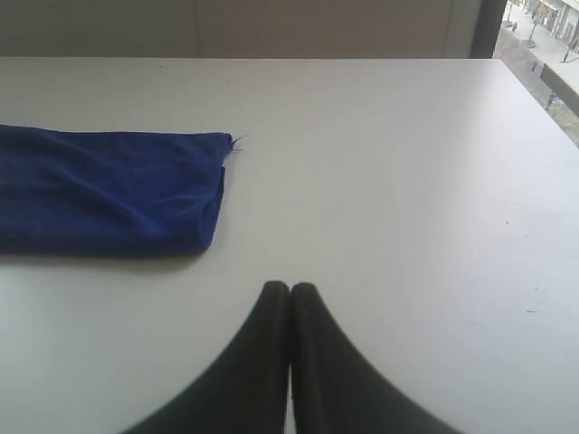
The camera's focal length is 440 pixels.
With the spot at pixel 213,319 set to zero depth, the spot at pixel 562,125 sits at 8 inches.
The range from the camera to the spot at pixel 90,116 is 22 inches.
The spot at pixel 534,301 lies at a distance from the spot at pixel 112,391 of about 11 inches.
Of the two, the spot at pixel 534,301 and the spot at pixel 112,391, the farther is the spot at pixel 534,301.
